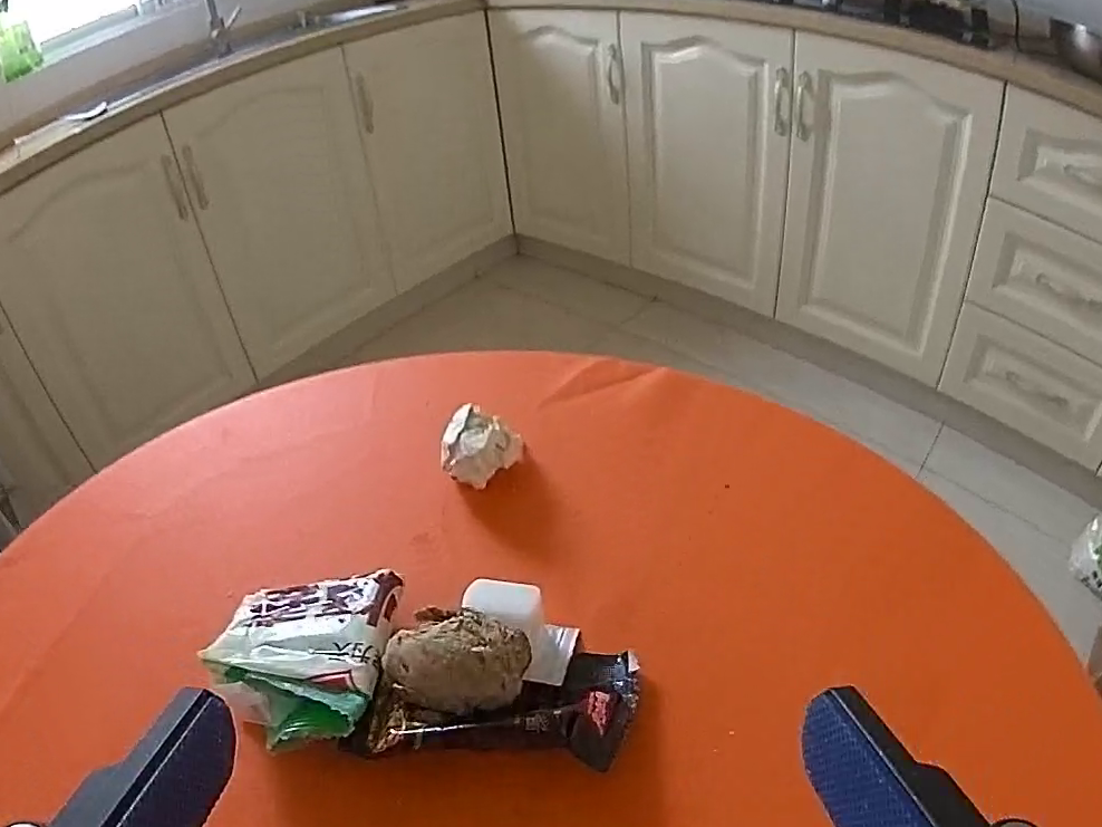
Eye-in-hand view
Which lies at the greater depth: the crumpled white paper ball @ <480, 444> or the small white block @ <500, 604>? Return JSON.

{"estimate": "crumpled white paper ball"}

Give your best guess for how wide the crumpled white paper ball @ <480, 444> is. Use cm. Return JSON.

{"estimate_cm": 3.3}

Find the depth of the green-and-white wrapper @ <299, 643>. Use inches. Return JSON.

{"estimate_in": 8.6}

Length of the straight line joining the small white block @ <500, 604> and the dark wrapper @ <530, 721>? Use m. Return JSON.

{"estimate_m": 0.040}

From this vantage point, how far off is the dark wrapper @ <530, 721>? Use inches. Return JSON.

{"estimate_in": 8.1}

